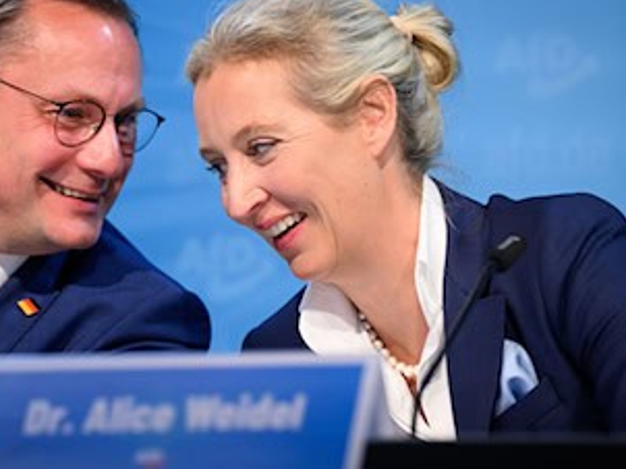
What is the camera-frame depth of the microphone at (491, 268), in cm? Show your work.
Edges: (517, 234), (411, 422)
Actual size parallel to the image plane: about 29.3 cm
Apparent size = sqrt((517 - 411)^2 + (422 - 234)^2) = 216 px
Focal length: about 3100 px
Distance from the camera = focal length * actual size / apparent size = 3100 * 29.3 / 216 = 420.5 cm
